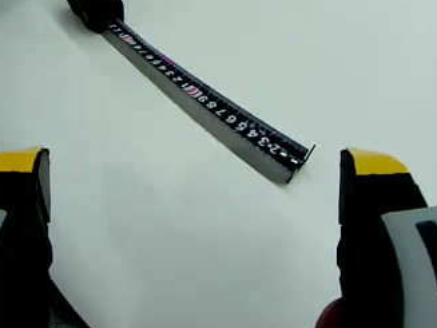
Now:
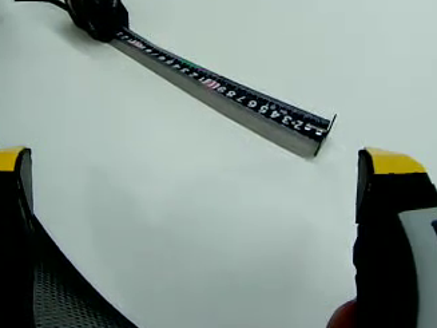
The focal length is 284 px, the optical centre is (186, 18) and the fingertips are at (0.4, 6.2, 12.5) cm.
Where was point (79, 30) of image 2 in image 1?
[75, 17]
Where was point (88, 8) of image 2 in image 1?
out of view
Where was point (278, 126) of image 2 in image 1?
[254, 148]
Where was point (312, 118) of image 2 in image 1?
[290, 143]
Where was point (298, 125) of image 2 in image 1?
[274, 149]
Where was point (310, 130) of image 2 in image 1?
[286, 157]
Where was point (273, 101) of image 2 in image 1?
[253, 118]
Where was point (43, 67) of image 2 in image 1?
[38, 54]
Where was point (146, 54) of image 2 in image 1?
[135, 50]
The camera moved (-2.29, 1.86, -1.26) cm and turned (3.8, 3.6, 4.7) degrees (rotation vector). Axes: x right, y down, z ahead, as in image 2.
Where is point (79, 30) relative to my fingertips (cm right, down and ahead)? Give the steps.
Match in image 1: (75, 17)
Lens distortion: small
Corrected for the turn = (75, 17) rotated by (-3.8, -3.6, -4.7) degrees = (55, 46)
Parallax in x = 55 - 79 = -24 px
Pixels from centre = 55 - 186 = -131 px
Depth = (focal length * move right - pixels from centre * move ahead) / parallax = (284 * (-2.29) - (-131) * (-1.26)) / (-24) = (-650.36 - 165.06) / (-24) = -815.42 / (-24) = 34.0 cm
Right of the camera ~ -13.5 cm
Down from the camera ~ 1.5 cm
From the fingertips = (right, down, depth) - fingertips = (-13.5, 1.5, 34.0) - (0.4, 6.2, 12.5) = (-13.9, -4.7, 21.5) cm
Between the fingers? no
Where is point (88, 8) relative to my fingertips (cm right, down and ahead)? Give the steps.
Match in image 1: out of view, so can't triangulate
Depth by eye ~ 29.7 cm
Right of the camera ~ -10.7 cm
Down from the camera ~ -1.1 cm
From the fingertips = (right, down, depth) - fingertips = (-10.7, -1.1, 29.7) - (0.4, 6.2, 12.5) = (-11.1, -7.3, 17.2) cm
Between the fingers? no
